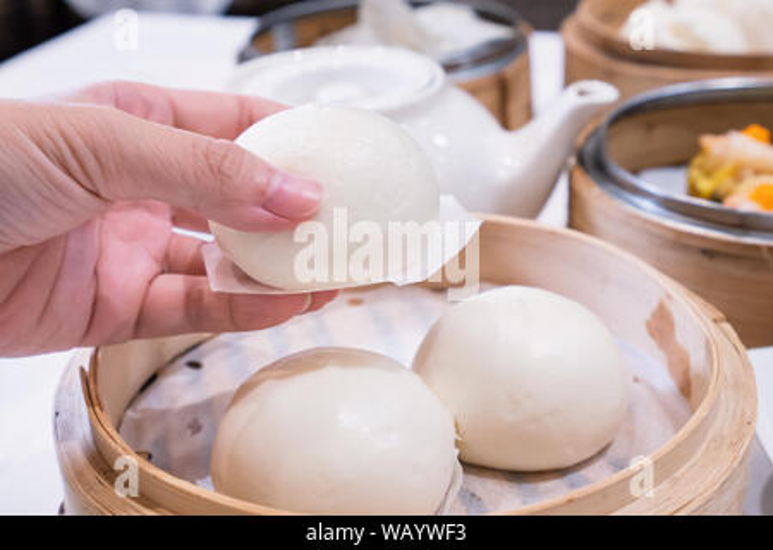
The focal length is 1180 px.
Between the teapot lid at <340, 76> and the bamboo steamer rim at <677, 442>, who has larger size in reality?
the bamboo steamer rim

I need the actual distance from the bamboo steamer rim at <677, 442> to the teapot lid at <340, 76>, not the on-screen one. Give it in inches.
approx. 7.7 inches

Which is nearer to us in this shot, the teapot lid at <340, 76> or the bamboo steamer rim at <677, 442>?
the bamboo steamer rim

